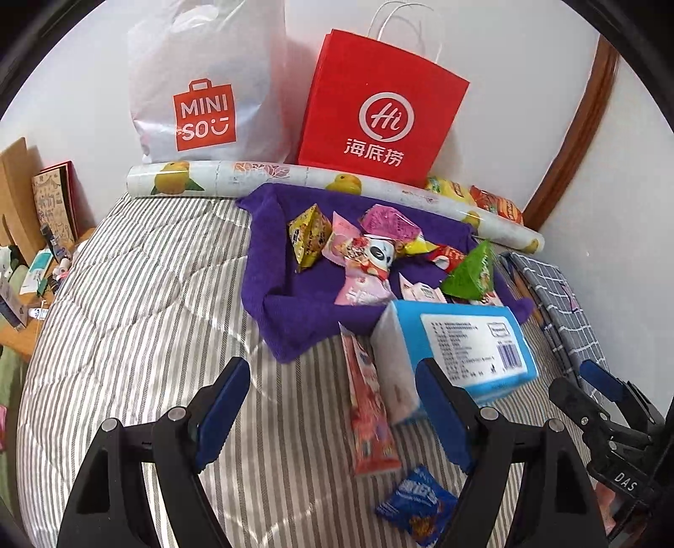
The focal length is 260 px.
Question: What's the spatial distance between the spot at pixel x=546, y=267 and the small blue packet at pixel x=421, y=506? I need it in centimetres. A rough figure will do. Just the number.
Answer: 55

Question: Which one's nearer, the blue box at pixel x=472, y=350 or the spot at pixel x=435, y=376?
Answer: spot at pixel x=435, y=376

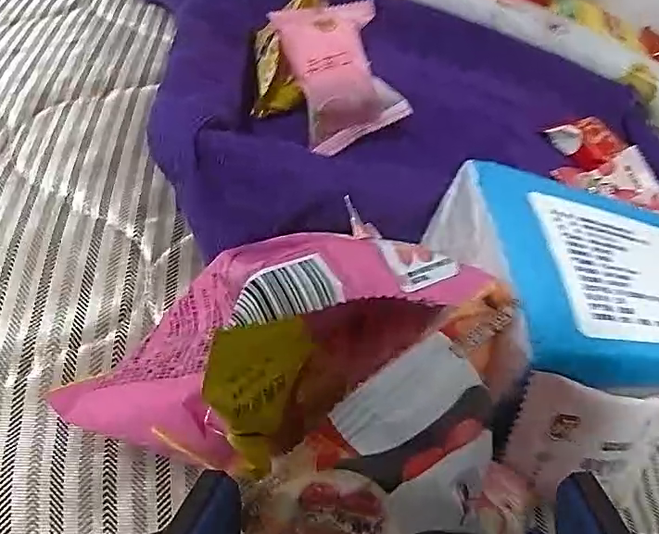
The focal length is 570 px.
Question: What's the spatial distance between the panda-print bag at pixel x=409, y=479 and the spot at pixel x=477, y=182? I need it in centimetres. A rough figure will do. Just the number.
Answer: 13

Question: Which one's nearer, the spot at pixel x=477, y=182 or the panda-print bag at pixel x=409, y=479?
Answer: panda-print bag at pixel x=409, y=479

